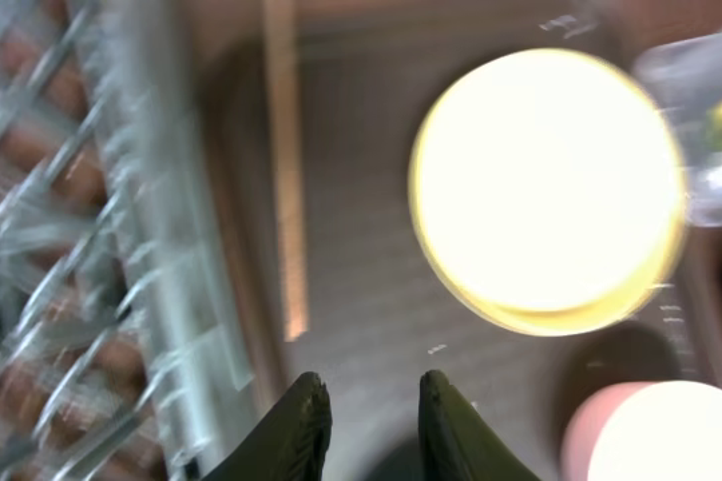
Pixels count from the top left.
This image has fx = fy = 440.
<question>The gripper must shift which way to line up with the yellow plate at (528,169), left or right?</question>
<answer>Pretty sure it's right.</answer>
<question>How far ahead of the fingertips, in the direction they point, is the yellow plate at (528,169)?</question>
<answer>Close to 21.8 centimetres.</answer>
